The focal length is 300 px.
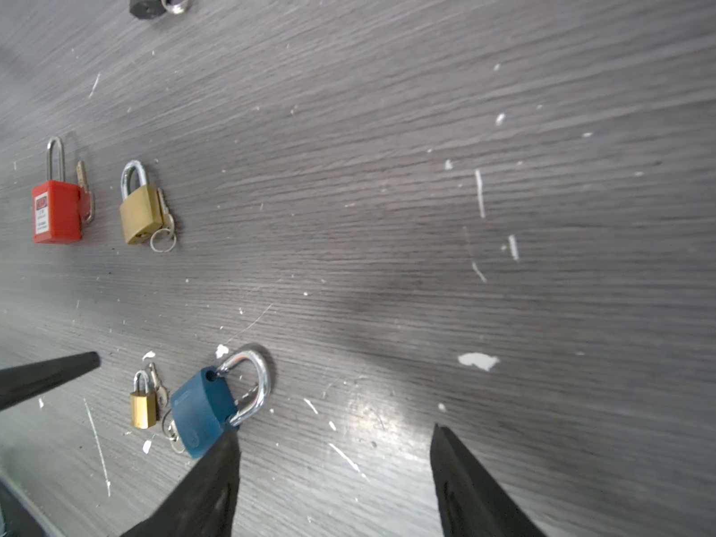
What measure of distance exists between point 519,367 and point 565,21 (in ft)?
0.355

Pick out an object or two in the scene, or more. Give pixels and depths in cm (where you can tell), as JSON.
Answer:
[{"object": "red padlock", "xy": [57, 213], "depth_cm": 23.2}, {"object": "small brass padlock", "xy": [144, 407], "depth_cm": 19.0}, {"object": "blue padlock", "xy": [202, 414], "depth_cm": 15.6}, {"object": "larger brass padlock", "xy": [141, 216], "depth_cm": 18.9}, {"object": "key", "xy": [170, 434]}]

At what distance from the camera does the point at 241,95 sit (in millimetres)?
165

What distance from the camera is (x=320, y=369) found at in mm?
142

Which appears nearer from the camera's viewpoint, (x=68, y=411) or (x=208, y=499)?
(x=208, y=499)

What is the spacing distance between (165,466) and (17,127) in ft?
1.277

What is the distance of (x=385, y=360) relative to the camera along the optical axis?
0.423 ft

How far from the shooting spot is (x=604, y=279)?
0.099m

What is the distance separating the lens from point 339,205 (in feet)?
0.454

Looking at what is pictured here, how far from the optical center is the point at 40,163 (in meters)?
0.284

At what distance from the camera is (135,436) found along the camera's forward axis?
20.9 cm

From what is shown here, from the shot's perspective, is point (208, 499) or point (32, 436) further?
point (32, 436)

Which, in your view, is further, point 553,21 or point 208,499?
point 553,21

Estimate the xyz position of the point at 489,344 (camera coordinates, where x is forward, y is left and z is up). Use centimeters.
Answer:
(11.2, -4.7, -2.6)

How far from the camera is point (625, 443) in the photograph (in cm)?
9.6

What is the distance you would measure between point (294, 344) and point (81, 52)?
1.026 ft

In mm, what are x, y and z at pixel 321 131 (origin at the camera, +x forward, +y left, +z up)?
(143, 18, 61)

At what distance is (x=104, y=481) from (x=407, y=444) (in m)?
0.266
